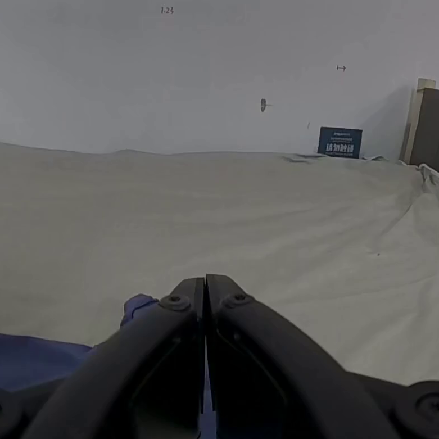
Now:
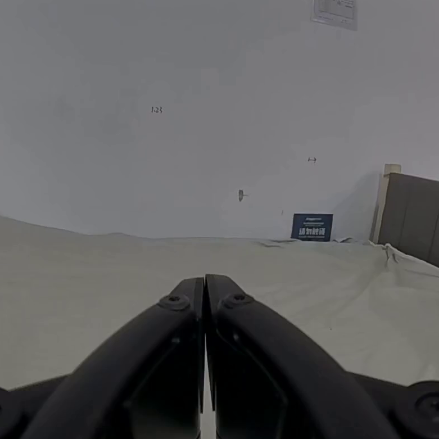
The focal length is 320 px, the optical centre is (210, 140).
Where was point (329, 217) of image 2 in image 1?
[358, 133]
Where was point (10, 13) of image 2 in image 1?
out of view
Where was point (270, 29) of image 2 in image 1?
out of view
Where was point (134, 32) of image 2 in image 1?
out of view
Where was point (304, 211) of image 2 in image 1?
[332, 125]
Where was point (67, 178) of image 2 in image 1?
[70, 93]
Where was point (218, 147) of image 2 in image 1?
[238, 51]
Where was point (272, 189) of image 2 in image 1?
[297, 99]
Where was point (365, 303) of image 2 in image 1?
[410, 226]
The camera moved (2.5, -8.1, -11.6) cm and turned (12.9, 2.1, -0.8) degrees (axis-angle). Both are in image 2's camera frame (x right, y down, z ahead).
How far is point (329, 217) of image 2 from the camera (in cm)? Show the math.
Same point in image 1: (358, 133)
Lens distortion: too large to triangulate
Estimated depth ≈ 122.9 cm
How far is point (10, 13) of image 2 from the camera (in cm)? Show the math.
Same point in image 1: out of view, so can't triangulate
Estimated depth ≈ 105.0 cm
